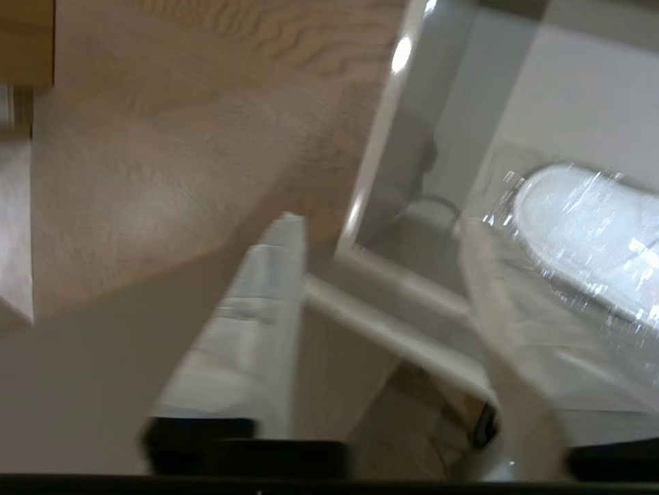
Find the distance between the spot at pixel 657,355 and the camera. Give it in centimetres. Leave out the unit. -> 40.3
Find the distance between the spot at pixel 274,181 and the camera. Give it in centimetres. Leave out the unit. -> 108.3
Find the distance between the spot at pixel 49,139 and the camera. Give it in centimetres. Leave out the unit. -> 148.5
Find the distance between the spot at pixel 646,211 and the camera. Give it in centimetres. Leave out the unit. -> 41.6
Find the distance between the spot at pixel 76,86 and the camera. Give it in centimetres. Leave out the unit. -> 135.9
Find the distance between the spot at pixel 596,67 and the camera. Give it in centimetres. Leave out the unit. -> 40.9
